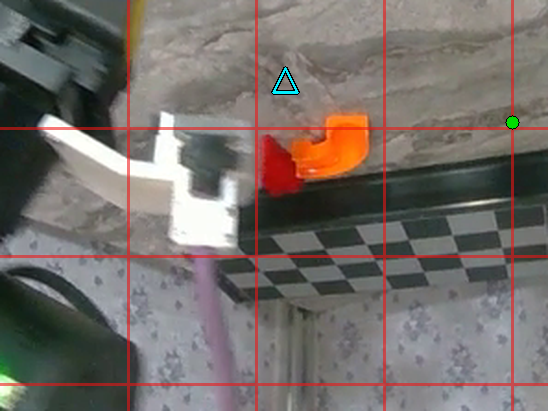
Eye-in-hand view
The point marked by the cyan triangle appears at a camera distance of 0.53 m.
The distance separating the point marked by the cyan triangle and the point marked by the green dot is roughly 0.18 m.
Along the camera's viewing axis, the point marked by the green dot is 0.57 m out.
